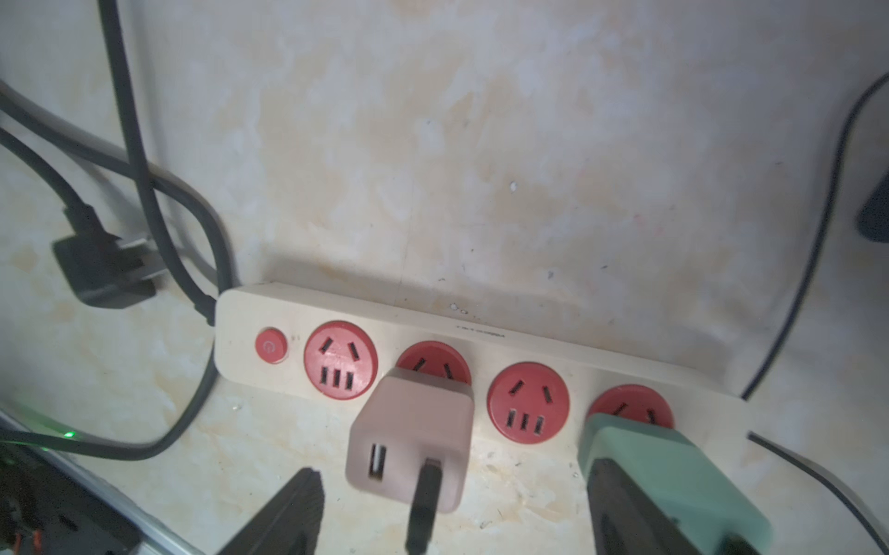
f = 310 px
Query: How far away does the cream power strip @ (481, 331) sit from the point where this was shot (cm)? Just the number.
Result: 15.2
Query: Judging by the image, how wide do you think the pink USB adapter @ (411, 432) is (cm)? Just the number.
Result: 4.0
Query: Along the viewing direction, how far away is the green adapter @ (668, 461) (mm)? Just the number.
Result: 112
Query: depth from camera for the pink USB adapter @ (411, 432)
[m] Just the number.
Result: 0.105
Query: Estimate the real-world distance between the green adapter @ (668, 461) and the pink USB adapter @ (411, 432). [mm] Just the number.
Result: 93
